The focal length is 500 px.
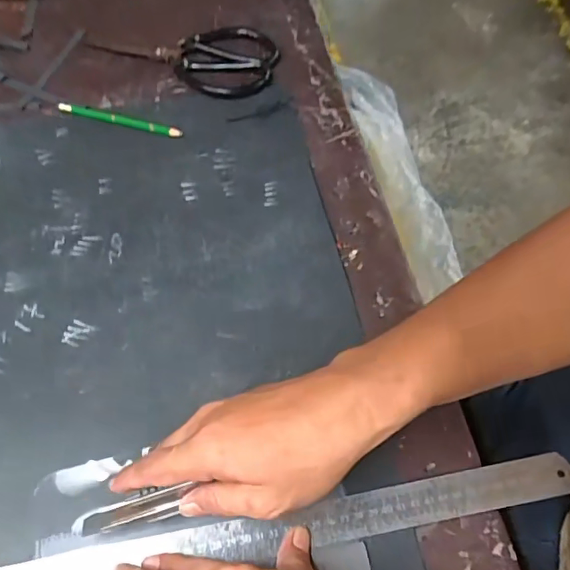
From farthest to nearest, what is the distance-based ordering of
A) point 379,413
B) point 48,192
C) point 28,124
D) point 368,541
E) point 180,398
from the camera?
1. point 28,124
2. point 48,192
3. point 180,398
4. point 368,541
5. point 379,413

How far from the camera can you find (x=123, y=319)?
40.3 cm

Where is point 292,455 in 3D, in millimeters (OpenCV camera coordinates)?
(4, 91, 259)

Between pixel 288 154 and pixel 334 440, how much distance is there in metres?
0.329

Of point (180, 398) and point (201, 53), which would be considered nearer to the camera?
point (180, 398)

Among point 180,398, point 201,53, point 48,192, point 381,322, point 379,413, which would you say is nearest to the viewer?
point 379,413

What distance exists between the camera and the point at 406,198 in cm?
139.3

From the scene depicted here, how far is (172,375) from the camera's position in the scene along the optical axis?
37.8cm

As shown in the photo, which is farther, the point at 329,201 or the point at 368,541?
the point at 329,201

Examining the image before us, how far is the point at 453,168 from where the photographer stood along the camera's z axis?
1.635 meters

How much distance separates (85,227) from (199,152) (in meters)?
0.138

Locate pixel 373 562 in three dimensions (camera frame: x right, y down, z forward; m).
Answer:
(0.058, 0.183, 0.319)

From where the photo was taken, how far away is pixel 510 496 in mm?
354

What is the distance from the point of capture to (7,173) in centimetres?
50.0

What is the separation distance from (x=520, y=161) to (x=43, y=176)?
62.69 inches

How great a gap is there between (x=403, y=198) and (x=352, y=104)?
1.016ft

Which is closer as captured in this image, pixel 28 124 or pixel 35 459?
pixel 35 459

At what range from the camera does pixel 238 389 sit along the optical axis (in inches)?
14.98

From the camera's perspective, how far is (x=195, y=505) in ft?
0.963

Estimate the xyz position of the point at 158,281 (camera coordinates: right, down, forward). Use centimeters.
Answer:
(-11.0, -0.2, 42.8)

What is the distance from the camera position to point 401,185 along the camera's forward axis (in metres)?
1.405

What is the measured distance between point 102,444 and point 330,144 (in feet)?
1.182

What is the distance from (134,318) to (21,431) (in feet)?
0.410
